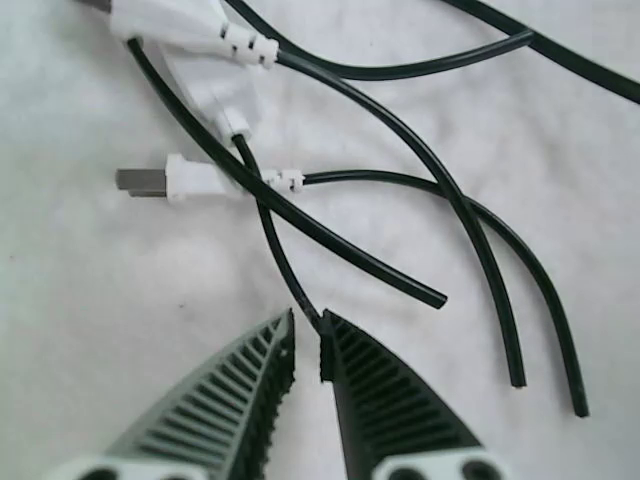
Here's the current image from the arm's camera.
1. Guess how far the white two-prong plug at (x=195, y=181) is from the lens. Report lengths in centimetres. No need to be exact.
11 centimetres
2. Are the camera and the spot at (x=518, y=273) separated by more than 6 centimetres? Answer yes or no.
Yes
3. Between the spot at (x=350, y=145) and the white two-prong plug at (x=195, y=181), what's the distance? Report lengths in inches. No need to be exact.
2 inches
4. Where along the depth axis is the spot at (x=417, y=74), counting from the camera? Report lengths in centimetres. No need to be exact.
13 centimetres
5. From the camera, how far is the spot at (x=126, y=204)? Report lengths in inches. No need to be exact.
5 inches
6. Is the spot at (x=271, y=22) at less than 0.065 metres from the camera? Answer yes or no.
No
